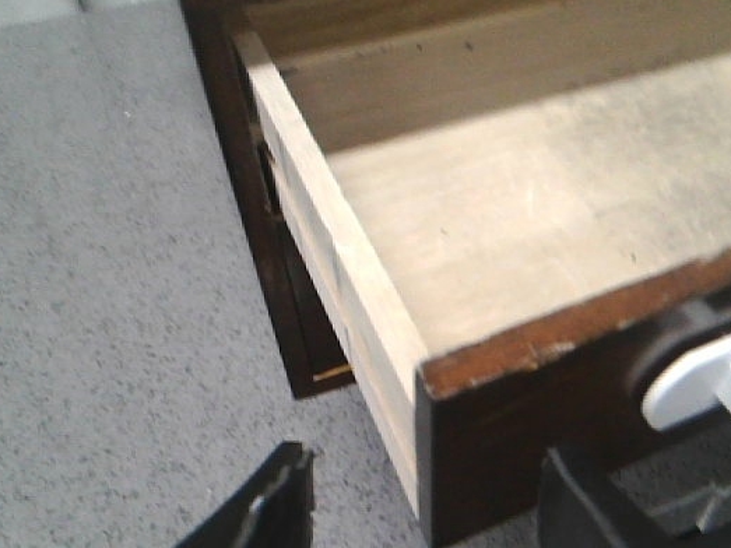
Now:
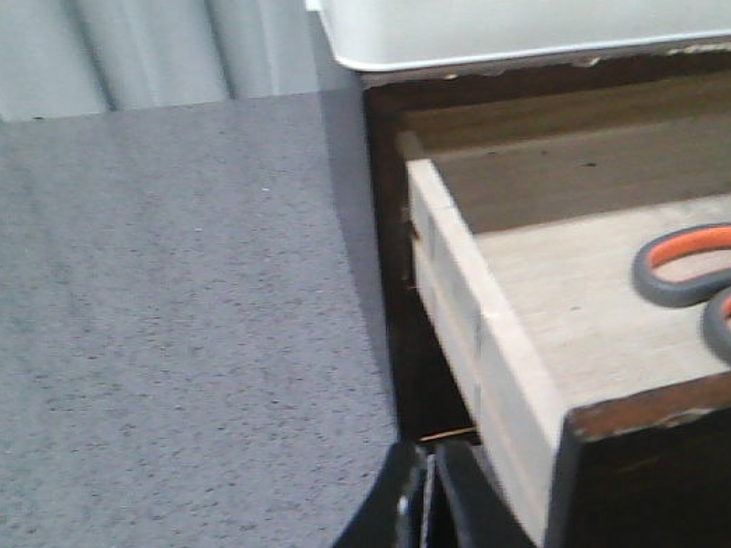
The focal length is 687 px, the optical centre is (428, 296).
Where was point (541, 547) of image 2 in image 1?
[415, 501]
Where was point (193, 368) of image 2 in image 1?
[57, 326]
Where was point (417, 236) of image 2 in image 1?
[273, 160]
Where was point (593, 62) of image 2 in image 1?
out of view
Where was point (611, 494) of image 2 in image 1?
[475, 446]
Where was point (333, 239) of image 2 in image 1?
[207, 166]
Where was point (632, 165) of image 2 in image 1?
[513, 58]
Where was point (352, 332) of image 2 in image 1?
[236, 267]
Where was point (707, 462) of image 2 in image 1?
[580, 396]
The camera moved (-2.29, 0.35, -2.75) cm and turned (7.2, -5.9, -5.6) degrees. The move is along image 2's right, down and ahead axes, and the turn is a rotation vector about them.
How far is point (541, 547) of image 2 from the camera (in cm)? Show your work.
Same point in image 1: (415, 501)
Lens distortion: small
With the camera's turn undone = (415, 501) rotated by (-7.2, 5.9, 5.6) degrees = (462, 601)
Shift in x = 462 - 541 = -79 px
Pixels from centre = 462 - 428 = 34 px
Depth = (focal length * move right - pixels from centre * move ahead) / shift = (687 * (-2.29) - 34 * (-2.75)) / (-79) = (-1573.23 - (-93.5)) / (-79) = -1479.73 / (-79) = 18.7 cm
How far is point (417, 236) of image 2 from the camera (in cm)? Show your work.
Same point in image 1: (273, 160)
Lens distortion: small
With the camera's turn undone = (273, 160) rotated by (-7.2, 5.9, 5.6) degrees = (357, 239)
Shift in x = 357 - 417 = -60 px
Pixels from centre = 357 - 428 = -71 px
Depth = (focal length * move right - pixels from centre * move ahead) / shift = (687 * (-2.29) - (-71) * (-2.75)) / (-60) = (-1573.23 - 195.25) / (-60) = -1768.48 / (-60) = 29.5 cm
